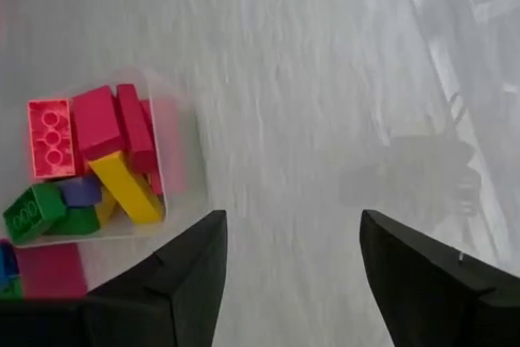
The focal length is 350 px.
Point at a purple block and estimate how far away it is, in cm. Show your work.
Position in the image: (81, 188)
Edge pixels: (77, 178), (81, 206)
Span in pixels = √((81 - 77)² + (206 - 178)²) = 28 px
True span ≈ 2.4 cm
Distance from the camera = focal length · true span / span in pixels = 350 · 2.4 / 28 = 30.0 cm
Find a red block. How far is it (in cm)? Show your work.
Position in the image: (48, 111)
Edge pixels: (47, 100), (55, 177)
Span in pixels = √((55 - 47)² + (177 - 100)²) = 77 px
True span ≈ 6.6 cm
Distance from the camera = focal length · true span / span in pixels = 350 · 6.6 / 77 = 30.0 cm
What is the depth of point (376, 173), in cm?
25.4
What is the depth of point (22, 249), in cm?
32.1
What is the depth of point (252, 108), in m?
0.291
